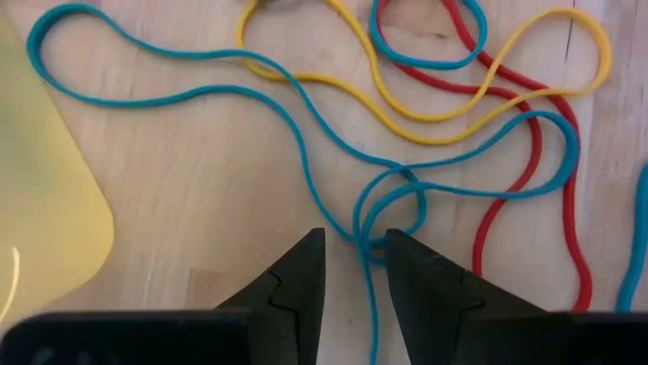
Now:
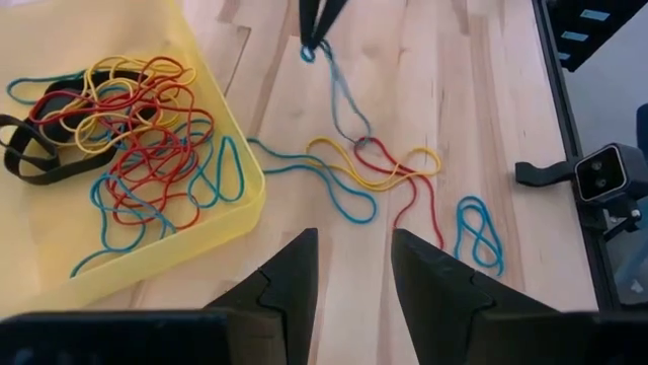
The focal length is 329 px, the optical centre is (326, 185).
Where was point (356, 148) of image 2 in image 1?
[379, 21]
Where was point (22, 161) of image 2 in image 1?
out of view
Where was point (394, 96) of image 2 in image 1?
out of view
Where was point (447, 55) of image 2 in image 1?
out of view
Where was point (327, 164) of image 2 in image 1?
[298, 75]
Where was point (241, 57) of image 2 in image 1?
out of view
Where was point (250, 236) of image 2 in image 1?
[106, 292]
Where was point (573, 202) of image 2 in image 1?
out of view
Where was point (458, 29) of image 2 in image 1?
out of view
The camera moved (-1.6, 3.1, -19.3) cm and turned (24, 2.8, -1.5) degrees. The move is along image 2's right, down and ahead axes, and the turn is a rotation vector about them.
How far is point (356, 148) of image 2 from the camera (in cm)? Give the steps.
In image 1: (379, 21)
Lens distortion: small
With the camera's turn undone = (379, 21) rotated by (-24, -2.8, 1.5) degrees = (360, 172)
Shift in y = 172 - 148 = 24 px
Pixels from centre = 172 - 185 = -13 px
Depth = (focal length * move down - pixels from centre * move ahead) / shift = (329 * 3.1 - (-13) * (-19.3)) / 24 = (1019.9 - 250.9) / 24 = 769 / 24 = 32.0 cm
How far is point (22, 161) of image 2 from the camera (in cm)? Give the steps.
In image 1: out of view, so can't triangulate
Estimated depth ≈ 28.0 cm
